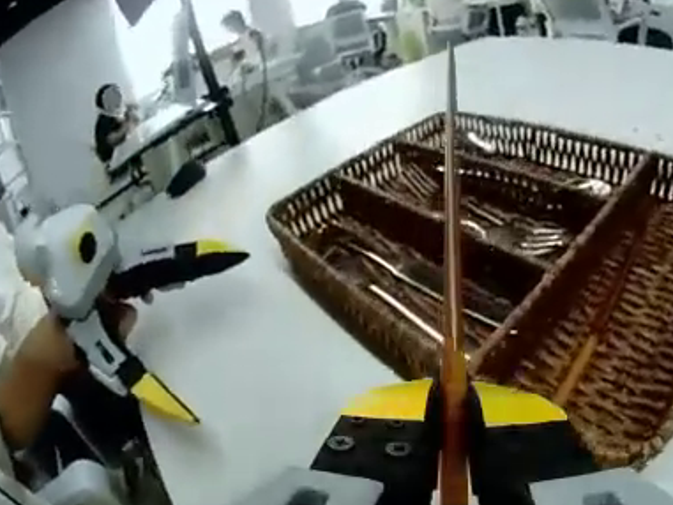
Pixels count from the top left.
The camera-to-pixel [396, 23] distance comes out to 128.0 inches.
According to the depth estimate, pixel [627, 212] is 8.7 inches from the camera.
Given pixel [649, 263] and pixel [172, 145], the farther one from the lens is pixel [172, 145].
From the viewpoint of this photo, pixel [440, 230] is 10.5 inches away.
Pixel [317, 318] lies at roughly 11.9 inches from the camera.
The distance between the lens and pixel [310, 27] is 115.2 inches.
